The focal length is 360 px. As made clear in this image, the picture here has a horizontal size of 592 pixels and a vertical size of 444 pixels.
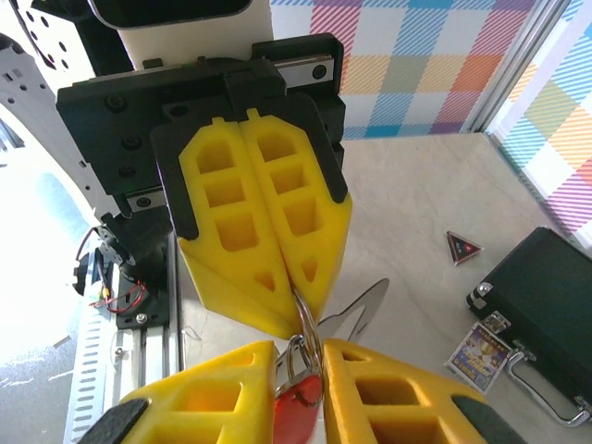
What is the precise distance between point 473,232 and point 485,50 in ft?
1.286

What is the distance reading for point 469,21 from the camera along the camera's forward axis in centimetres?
68.9

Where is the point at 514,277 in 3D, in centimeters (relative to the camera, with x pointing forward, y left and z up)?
(53.9, -33.3, -8.0)

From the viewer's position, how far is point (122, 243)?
43.3 centimetres

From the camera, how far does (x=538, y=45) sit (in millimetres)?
732

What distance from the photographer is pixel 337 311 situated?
0.550 meters

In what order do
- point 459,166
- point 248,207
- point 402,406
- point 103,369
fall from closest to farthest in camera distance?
1. point 402,406
2. point 248,207
3. point 103,369
4. point 459,166

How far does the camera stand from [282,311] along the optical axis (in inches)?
3.70

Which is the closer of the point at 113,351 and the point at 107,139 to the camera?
the point at 107,139

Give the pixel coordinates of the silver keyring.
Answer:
(310, 323)

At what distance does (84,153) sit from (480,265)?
2.137ft

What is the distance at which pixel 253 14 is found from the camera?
0.125m

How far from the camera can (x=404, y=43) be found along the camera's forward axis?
69.7 centimetres

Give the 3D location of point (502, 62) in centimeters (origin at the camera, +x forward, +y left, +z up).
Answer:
(78.4, -45.9, 35.0)

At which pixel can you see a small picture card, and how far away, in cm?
[478, 351], 51.5 cm

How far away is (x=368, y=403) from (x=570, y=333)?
569 millimetres

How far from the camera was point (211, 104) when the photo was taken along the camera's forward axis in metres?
0.116

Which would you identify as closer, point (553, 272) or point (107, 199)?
point (107, 199)

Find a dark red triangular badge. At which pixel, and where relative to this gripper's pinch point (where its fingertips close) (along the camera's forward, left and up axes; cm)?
[462, 245], offset (54.9, -30.1, -0.4)

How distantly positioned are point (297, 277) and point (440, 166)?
2.505 feet

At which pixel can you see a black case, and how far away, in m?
[545,287], 0.535 m
